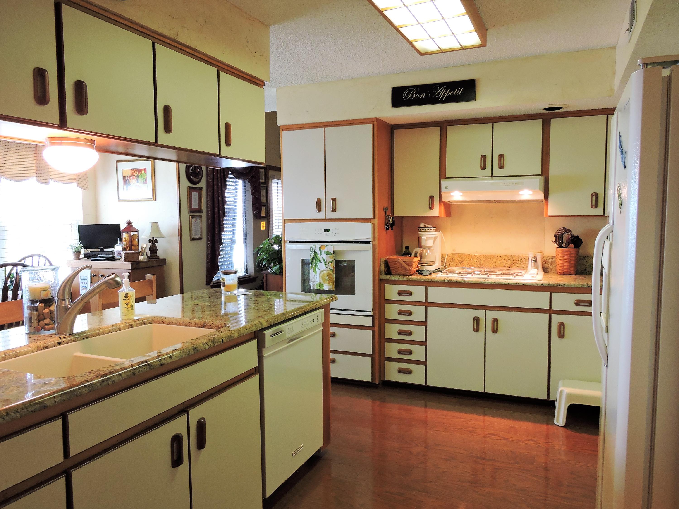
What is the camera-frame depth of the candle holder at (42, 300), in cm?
189.6
